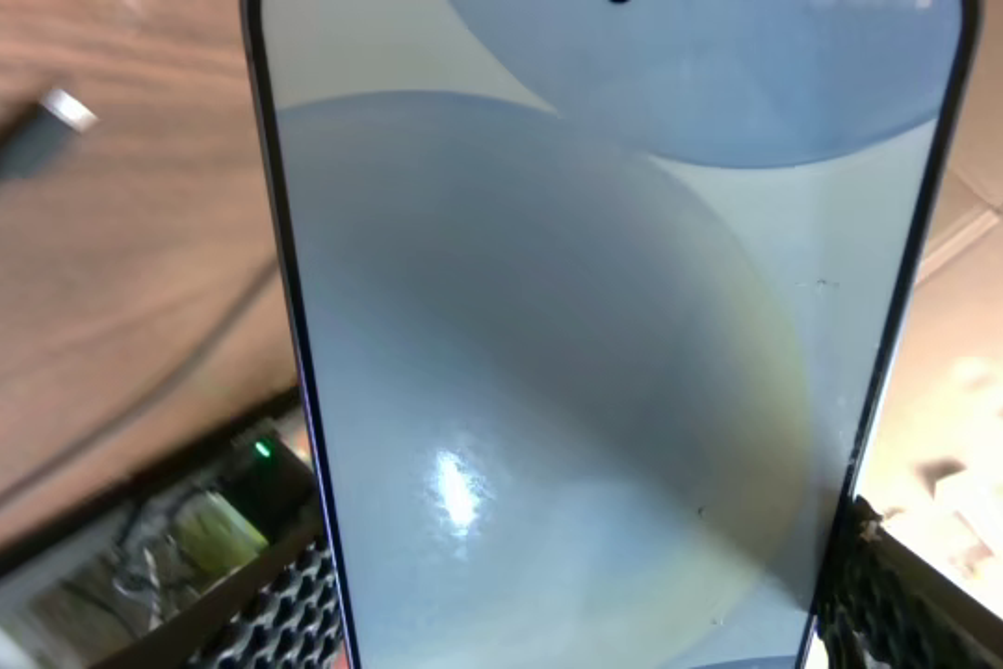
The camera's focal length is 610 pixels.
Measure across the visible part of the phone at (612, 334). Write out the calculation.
Real size ≈ 7.7 cm
Edge pixels: (294, 334), (896, 334)
Apparent size = 896 - 294 = 602 px
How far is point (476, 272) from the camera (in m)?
0.07
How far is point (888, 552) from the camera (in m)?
0.08
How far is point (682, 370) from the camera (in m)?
0.08
